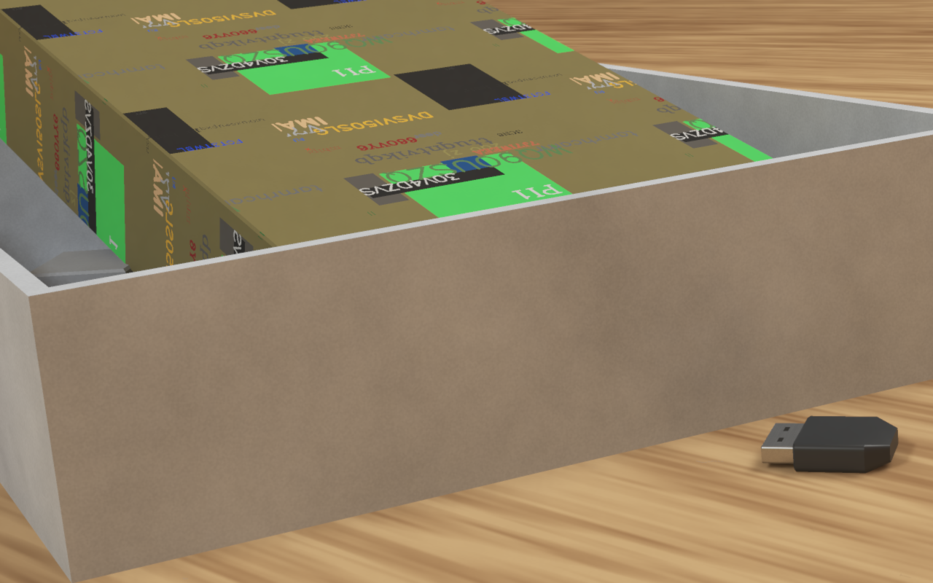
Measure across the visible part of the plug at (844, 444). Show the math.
True size ≈ 3.6 cm
Opposite edges: (762, 444), (897, 444)
Size in pixels = 897 − 762 = 135 px
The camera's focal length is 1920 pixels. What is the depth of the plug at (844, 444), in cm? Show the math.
Distance = focal length × true size / size in pixels = 1920 × 3.6 / 135 = 51.2 cm
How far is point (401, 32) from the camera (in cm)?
74.5
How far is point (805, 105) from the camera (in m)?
0.672
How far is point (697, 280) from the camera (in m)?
0.545
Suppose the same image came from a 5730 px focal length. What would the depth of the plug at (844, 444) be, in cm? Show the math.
Distance = focal length × true size / size in pixels = 5730 × 3.6 / 135 = 152.8 cm
